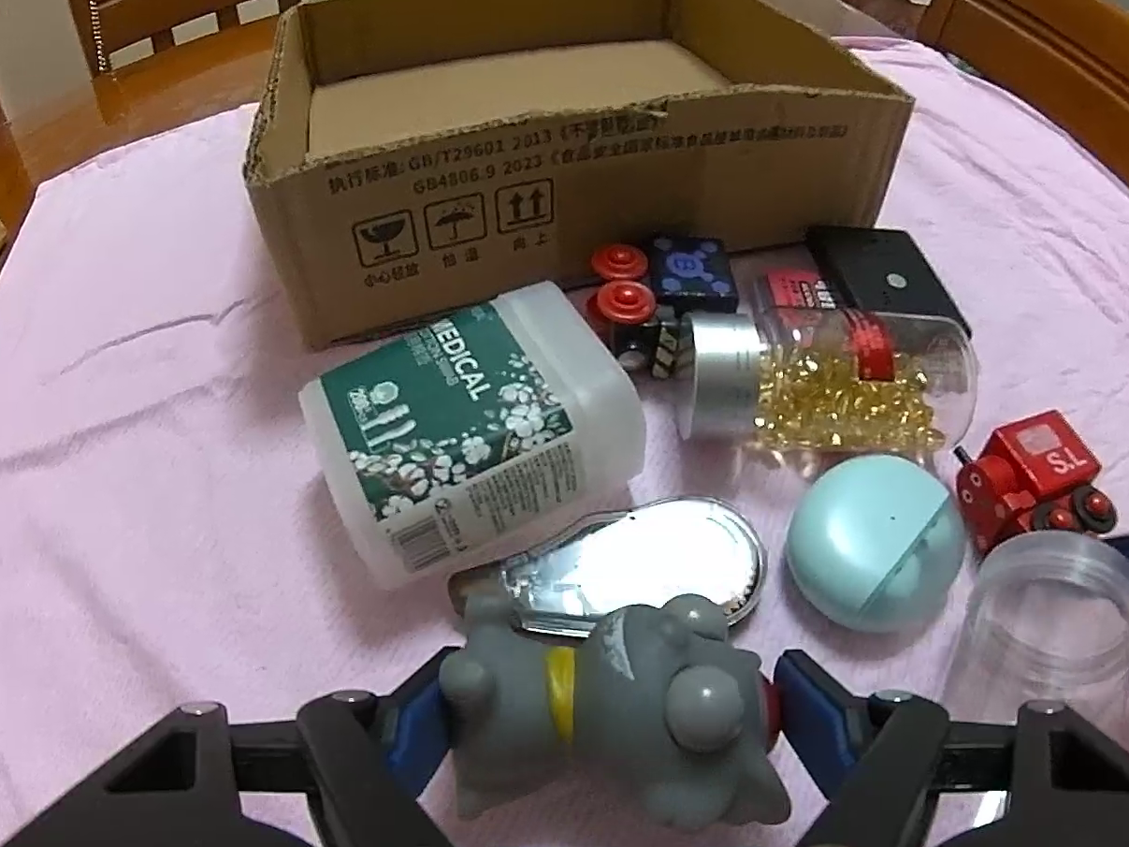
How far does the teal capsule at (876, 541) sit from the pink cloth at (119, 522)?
Roughly 24.1 centimetres in a straight line.
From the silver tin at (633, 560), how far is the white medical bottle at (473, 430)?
5.5 centimetres or so.
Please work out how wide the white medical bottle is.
About 8.1 centimetres across.
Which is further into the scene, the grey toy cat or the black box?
That's the black box.
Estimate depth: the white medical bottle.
17.0 centimetres from the camera.
